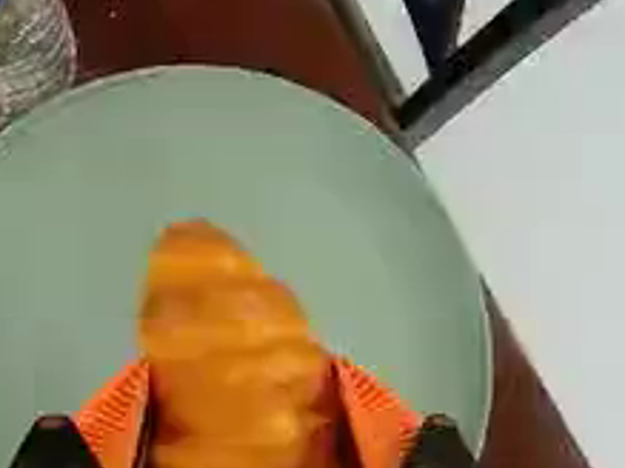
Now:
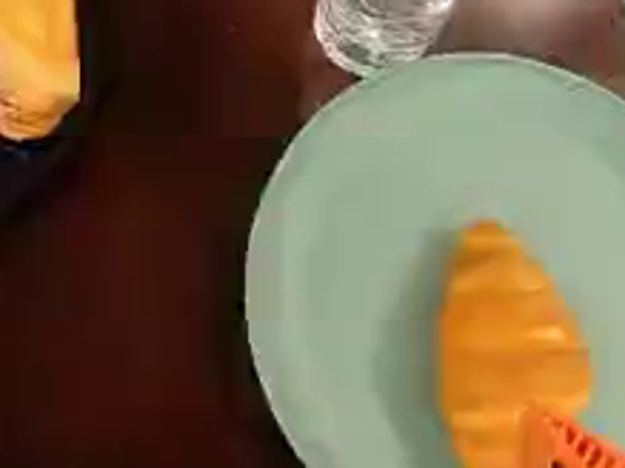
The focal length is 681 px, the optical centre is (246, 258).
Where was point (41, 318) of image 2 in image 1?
out of view
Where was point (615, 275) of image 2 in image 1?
[329, 290]
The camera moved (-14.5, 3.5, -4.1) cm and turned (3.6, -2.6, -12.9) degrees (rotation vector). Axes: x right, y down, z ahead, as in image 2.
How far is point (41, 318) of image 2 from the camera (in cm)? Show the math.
Match in image 1: out of view, so can't triangulate
Estimated depth: about 32.0 cm
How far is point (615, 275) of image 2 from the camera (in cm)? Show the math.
Match in image 1: (329, 290)
Lens distortion: small
Without the rotation = (329, 290) rotated by (-3.6, 2.6, 12.9) degrees = (347, 355)
Disparity in x = 347 - 615 = -268 px
Pixels from centre = 347 - 246 = 101 px
Depth = (focal length * move right - pixels from centre * move ahead) / disparity = (681 * (-14.5) - 101 * (-4.1)) / (-268) = (-9874.5 - (-414.1)) / (-268) = -9460.4 / (-268) = 35.3 cm
